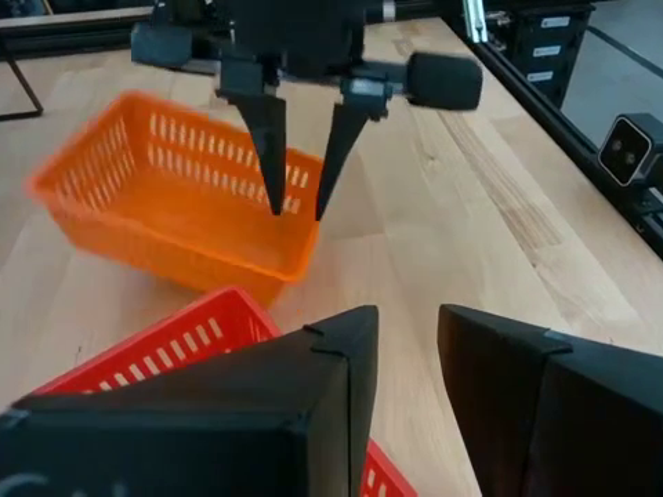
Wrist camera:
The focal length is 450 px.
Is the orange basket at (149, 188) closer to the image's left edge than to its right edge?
Yes
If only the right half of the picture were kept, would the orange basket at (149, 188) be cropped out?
Yes
